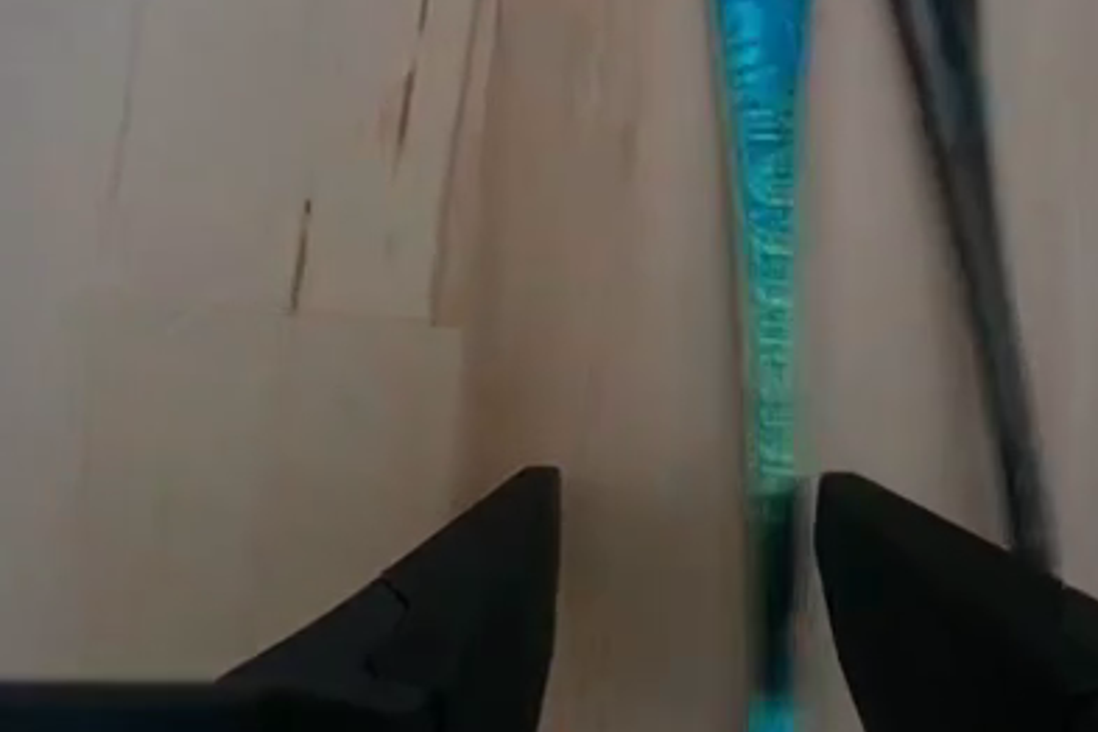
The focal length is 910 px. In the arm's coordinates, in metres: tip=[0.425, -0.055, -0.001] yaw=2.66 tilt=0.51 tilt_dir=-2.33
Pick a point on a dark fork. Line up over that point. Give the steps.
Dark fork: at (948, 160)
Going straight down, the gripper lands at: (701, 520)
Error right in the image ≈ 0.033 m
Error up in the image ≈ 0.045 m
Image right, in the arm's axes = (cos(yaw), sin(yaw)) = (cos(2.66), sin(2.66)) = (-0.886, 0.463)
Image up, in the arm's axes = (-sin(yaw), cos(yaw)) = (-0.463, -0.886)
Move = error right × image right + error up × image up = 0.033 × (-0.886, 0.463) + 0.045 × (-0.463, -0.886) = (-0.050, -0.025) m
Target = tip + move = (0.425, -0.055) + (-0.050, -0.025) = (0.375, -0.080) m
Distance to move = √((-0.050)² + (-0.025)²) = 0.056 m
Already lined up (within 0.02 m)? 0.056 ≥ 0.02, so no
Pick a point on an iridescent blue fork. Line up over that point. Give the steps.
Iridescent blue fork: at (764, 356)
Going straight down, the gripper lands at: (701, 520)
Error right in the image ≈ 0.008 m
Error up in the image ≈ 0.020 m
Image right, in the arm's axes = (cos(yaw), sin(yaw)) = (cos(2.66), sin(2.66)) = (-0.886, 0.463)
Image up, in the arm's axes = (-sin(yaw), cos(yaw)) = (-0.463, -0.886)
Move = error right × image right + error up × image up = 0.008 × (-0.886, 0.463) + 0.020 × (-0.463, -0.886) = (-0.016, -0.014) m
Target = tip + move = (0.425, -0.055) + (-0.016, -0.014) = (0.409, -0.069) m
Distance to move = √((-0.016)² + (-0.014)²) = 0.021 m
Already lined up (within 0.02 m)? 0.021 ≥ 0.02, so no
